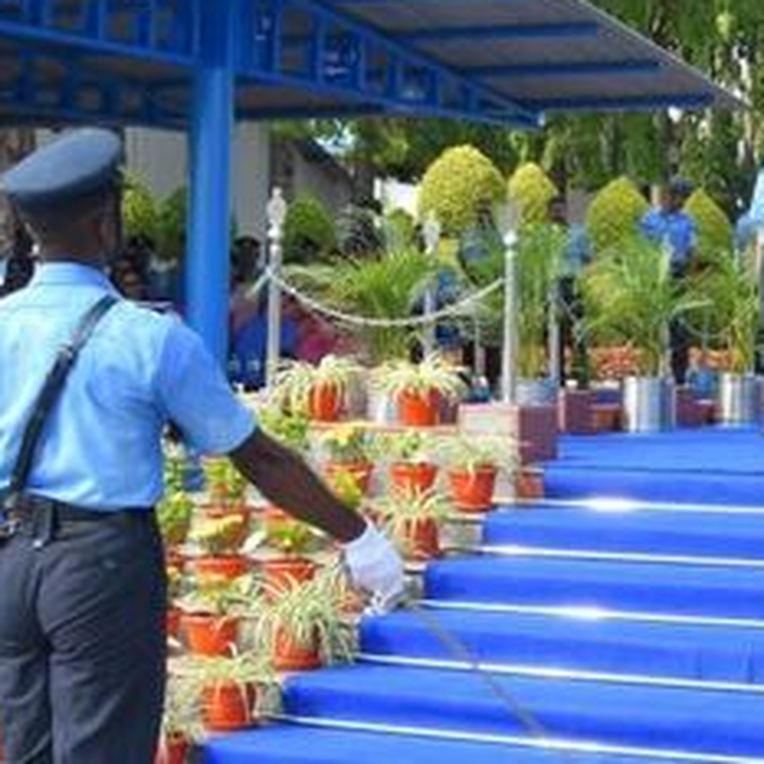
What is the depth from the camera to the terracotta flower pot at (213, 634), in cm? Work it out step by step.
Opposite edges: (180, 634), (238, 634)
Actual size parallel to the image plane ≈ 21.1 cm
Size in the image = 238 − 180 = 58 px
Focal length ≈ 2320 px
Distance from the camera = focal length × actual size / size in the image = 2320 × 21.1 / 58 = 844.0 cm
